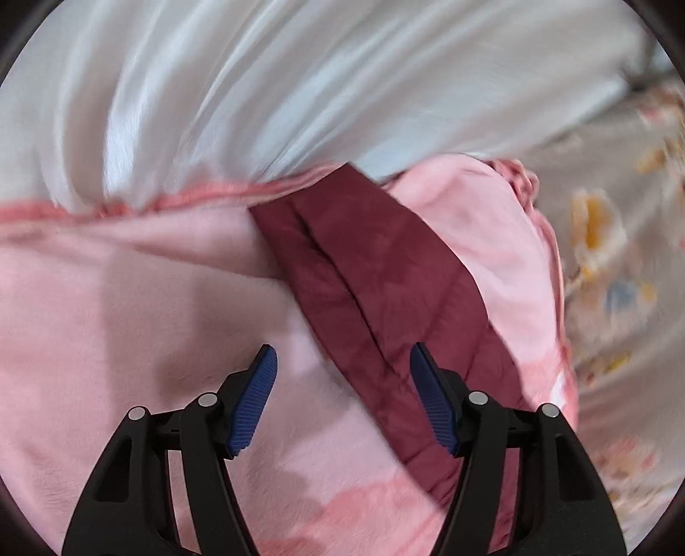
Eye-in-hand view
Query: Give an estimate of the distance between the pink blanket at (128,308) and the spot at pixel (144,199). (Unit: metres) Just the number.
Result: 0.058
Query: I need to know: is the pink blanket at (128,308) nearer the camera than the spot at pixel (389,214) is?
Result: yep
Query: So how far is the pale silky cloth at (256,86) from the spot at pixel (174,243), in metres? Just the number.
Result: 0.087
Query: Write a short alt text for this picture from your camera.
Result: A robot gripper with blue-padded fingers reaches toward a maroon strip of fabric lying on pink cloth.
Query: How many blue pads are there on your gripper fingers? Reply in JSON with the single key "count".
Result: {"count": 2}
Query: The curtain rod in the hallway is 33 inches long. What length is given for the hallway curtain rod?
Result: The hallway curtain rod is 33 inches long.
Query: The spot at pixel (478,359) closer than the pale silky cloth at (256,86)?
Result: nope
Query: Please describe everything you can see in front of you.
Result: A folded strip of maroon fabric lies on a soft pink cloth, between and beyond my two black gripper fingers with blue pads. A shiny, pale silky fabric is bunched across the top of the view. On the right is a greyish fabric with a blurry floral pattern in yellow, pink and blue.
